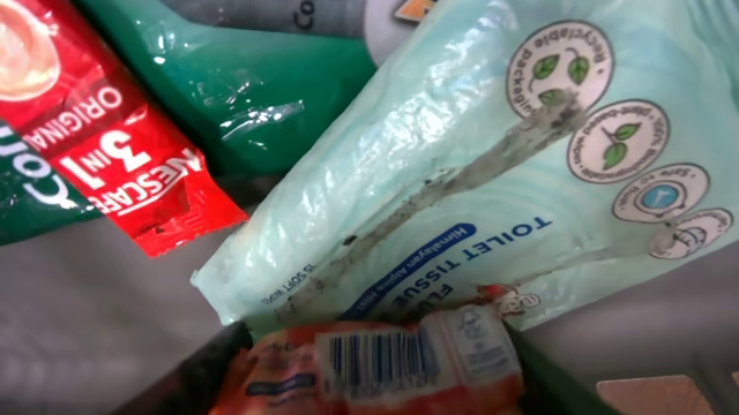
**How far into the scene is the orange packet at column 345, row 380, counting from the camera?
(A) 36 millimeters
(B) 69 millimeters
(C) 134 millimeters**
(B)

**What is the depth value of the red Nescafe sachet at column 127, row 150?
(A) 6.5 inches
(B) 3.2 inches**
(B)

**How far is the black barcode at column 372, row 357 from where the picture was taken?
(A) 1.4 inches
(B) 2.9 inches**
(B)

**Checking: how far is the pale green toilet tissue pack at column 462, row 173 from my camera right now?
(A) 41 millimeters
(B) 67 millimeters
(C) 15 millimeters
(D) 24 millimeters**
(B)

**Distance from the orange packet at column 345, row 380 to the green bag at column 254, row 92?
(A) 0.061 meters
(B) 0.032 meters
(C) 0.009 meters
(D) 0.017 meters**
(A)

